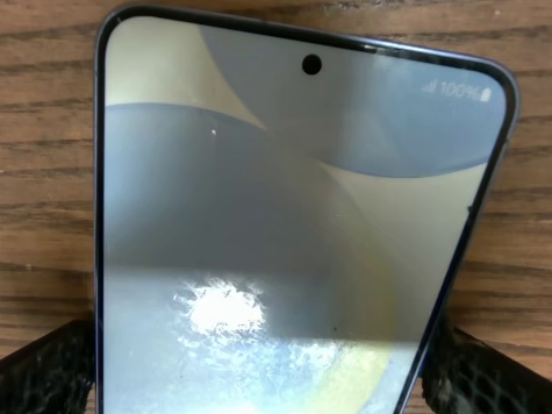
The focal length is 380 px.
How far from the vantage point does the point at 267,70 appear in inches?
2.70

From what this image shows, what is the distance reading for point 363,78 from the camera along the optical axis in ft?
0.229

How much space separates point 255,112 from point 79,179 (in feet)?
0.131

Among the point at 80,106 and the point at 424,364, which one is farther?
the point at 424,364

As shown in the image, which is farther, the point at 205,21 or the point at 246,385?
the point at 246,385

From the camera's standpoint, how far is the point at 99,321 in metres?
0.087

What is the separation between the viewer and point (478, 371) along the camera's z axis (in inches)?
3.03

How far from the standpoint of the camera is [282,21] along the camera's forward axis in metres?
0.068

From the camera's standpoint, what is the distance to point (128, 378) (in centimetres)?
9.1

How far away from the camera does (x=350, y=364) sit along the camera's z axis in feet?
0.301

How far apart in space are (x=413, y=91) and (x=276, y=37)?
0.027 m

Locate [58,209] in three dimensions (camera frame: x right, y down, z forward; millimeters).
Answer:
(-47, 1, 80)

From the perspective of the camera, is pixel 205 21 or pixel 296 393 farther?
pixel 296 393

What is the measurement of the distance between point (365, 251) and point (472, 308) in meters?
0.033

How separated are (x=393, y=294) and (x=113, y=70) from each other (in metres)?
0.074

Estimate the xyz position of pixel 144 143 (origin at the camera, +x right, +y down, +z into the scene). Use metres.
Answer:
(-0.025, -0.012, 0.072)

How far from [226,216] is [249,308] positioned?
23mm

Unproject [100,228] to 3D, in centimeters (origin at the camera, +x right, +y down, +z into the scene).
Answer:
(-3.7, 0.5, 7.9)

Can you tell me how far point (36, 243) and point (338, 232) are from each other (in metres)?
0.067

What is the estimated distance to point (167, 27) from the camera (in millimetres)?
66

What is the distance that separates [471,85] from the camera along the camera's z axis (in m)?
0.072
